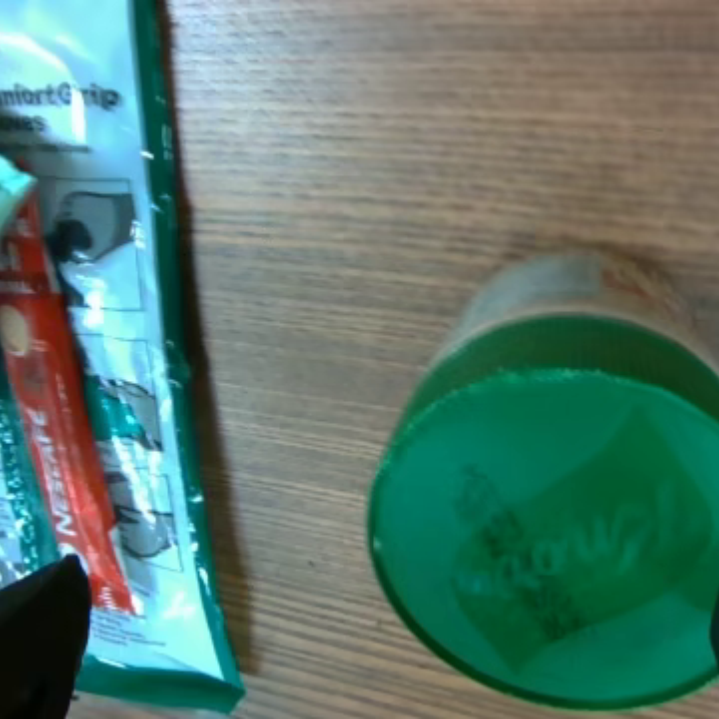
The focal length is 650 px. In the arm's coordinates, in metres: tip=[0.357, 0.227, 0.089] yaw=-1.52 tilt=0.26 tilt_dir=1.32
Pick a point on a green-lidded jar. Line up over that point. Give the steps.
Green-lidded jar: at (574, 500)
Where the gripper would land: (418, 547)
Gap right in the picture ≈ 0.023 m
Gap up in the picture ≈ 0.013 m
Picture right, in the arm's axes = (cos(yaw), sin(yaw)) = (cos(-1.52), sin(-1.52)) = (0.051, -0.999)
Picture up, in the arm's axes = (-sin(yaw), cos(yaw)) = (0.999, 0.051)
Move = gap right · picture right + gap up · picture up = 0.023 · (0.051, -0.999) + 0.013 · (0.999, 0.051) = (0.014, -0.022) m
Goal = tip + move = (0.357, 0.227) + (0.014, -0.022) = (0.371, 0.205) m
Length of the move = √(0.014² + (-0.022)²) = 0.026 m
Already lined up (within 0.02 m)? 0.026 ≥ 0.02, so no
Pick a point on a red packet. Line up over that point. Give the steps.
Red packet: at (32, 322)
Where the gripper would land: (418, 547)
Gap right in the picture ≈ -0.137 m
Gap up in the picture ≈ 0.008 m
Picture right, in the arm's axes = (cos(yaw), sin(yaw)) = (cos(-1.52), sin(-1.52)) = (0.051, -0.999)
Picture up, in the arm's axes = (-sin(yaw), cos(yaw)) = (0.999, 0.051)
Move = gap right · picture right + gap up · picture up = -0.137 · (0.051, -0.999) + 0.008 · (0.999, 0.051) = (0.001, 0.137) m
Goal = tip + move = (0.357, 0.227) + (0.001, 0.137) = (0.358, 0.364) m
Length of the move = √(0.001² + 0.137²) = 0.137 m
Already lined up (within 0.02 m)? 0.137 ≥ 0.02, so no
